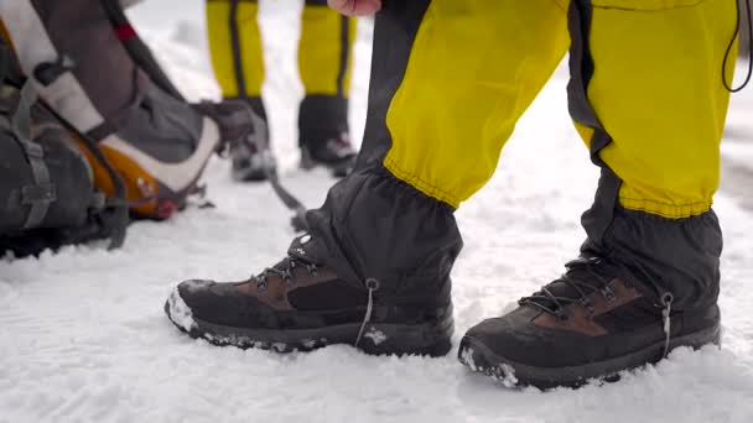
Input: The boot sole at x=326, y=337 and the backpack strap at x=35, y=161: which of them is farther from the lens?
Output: The backpack strap.
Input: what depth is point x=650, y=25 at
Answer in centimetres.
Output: Approx. 97.5 centimetres.
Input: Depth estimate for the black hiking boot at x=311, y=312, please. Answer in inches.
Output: Approx. 43.5 inches.
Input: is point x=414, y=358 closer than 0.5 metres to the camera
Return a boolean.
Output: False
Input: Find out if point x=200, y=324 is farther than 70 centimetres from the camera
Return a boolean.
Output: True
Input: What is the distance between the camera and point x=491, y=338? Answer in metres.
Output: Approx. 1.050 metres.
